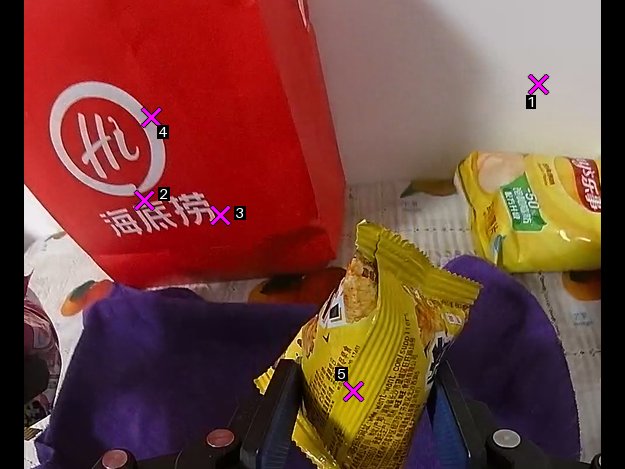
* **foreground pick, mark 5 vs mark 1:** mark 5
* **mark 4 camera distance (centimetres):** 16.9
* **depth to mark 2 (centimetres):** 21.6
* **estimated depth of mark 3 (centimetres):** 22.3
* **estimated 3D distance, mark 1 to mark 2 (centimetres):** 30.8
